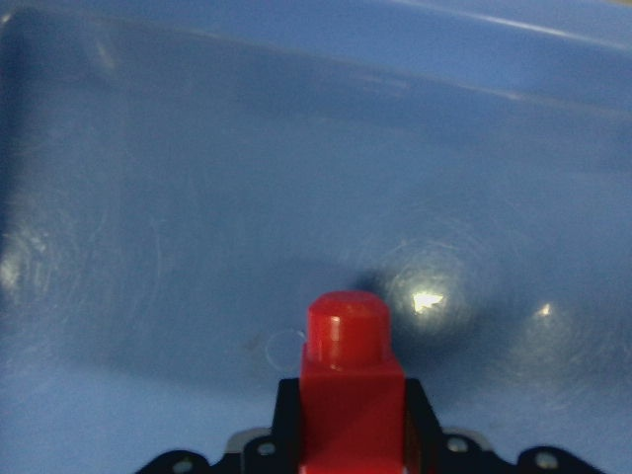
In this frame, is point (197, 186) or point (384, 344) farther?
point (197, 186)

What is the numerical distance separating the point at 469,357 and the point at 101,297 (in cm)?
14.7

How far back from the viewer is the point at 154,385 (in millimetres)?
178

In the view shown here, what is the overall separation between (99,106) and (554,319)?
0.642 ft

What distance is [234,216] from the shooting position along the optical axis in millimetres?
173

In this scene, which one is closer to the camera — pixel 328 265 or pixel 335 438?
pixel 335 438

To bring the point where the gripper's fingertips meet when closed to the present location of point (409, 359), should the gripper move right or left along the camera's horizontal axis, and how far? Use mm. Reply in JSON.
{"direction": "right", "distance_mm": 24}

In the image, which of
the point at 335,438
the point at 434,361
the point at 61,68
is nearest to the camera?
the point at 335,438

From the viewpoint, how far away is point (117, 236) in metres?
0.170

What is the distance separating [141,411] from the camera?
0.585ft

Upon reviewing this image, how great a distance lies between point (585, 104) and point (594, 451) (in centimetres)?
14.6

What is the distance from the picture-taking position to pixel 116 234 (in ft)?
0.559

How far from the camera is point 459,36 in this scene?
159 millimetres

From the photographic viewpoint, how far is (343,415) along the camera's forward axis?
0.457 ft

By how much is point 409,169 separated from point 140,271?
11.0cm

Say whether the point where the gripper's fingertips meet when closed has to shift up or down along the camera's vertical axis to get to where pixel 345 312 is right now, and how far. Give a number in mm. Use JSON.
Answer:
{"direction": "up", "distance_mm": 34}

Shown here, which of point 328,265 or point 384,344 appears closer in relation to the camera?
point 384,344

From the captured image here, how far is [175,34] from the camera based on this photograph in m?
0.163

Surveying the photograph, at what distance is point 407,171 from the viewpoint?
17.7 centimetres

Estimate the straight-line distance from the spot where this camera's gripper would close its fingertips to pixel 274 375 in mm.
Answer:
37

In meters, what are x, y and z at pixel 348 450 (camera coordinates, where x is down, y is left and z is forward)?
(0.065, -0.008, 0.138)

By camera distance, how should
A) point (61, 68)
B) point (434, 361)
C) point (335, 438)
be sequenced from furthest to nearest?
1. point (434, 361)
2. point (61, 68)
3. point (335, 438)

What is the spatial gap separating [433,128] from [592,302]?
0.099m

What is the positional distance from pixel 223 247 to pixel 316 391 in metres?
0.066

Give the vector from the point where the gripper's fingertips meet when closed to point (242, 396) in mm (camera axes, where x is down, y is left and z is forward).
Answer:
(5, 43, 21)

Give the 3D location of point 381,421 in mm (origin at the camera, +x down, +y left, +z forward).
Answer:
(56, -19, 140)

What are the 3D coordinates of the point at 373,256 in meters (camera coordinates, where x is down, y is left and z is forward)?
(0.008, -0.021, 0.179)
